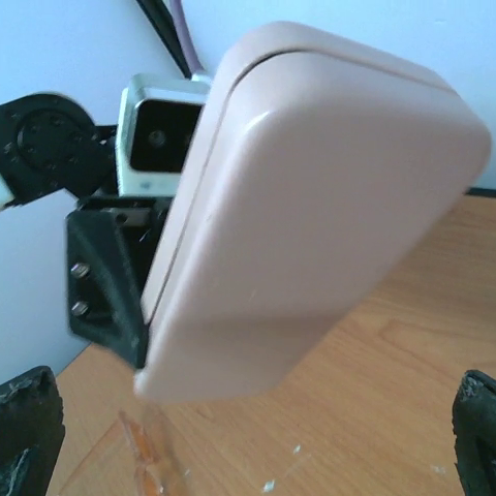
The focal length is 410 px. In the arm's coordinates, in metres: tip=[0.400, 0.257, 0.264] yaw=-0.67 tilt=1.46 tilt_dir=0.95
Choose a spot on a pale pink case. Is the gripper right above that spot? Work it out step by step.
Pale pink case: pixel (332, 150)
Where the gripper would land: below the image
Gap right in the image ≈ 0.036 m
Gap up in the image ≈ 0.024 m
Image right, in the arm's axes = (cos(yaw), sin(yaw)) = (cos(-0.67), sin(-0.67)) = (0.784, -0.621)
Image up, in the arm's axes = (-sin(yaw), cos(yaw)) = (0.621, 0.784)
Move = gap right × image right + gap up × image up = 0.036 × (0.784, -0.621) + 0.024 × (0.621, 0.784) = (0.043, -0.004) m
Target = tip + move = (0.400, 0.257) + (0.043, -0.004) = (0.443, 0.253) m
Length of the move = √(0.043² + (-0.004)²) = 0.043 m
Lined up (within 0.02 m)? 0.043 ≥ 0.02, so no
